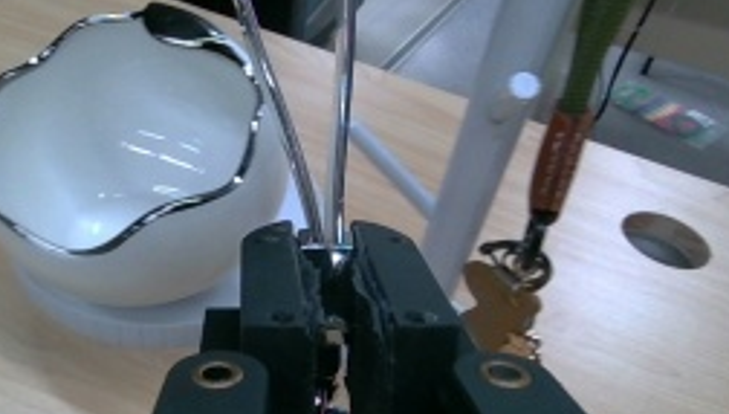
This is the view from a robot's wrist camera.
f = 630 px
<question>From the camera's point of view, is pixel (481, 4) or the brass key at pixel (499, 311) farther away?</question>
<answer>Pixel (481, 4) lies farther out.</answer>
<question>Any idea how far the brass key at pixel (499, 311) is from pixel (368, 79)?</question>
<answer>Close to 11.4 inches.</answer>
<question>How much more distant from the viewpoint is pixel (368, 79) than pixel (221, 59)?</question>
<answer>9.4 inches behind.</answer>
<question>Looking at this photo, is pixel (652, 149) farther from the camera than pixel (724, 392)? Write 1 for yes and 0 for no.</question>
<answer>1</answer>
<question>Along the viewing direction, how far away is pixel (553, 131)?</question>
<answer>Somewhere near 8.1 inches.</answer>
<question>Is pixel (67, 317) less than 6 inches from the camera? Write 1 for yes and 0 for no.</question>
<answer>0</answer>
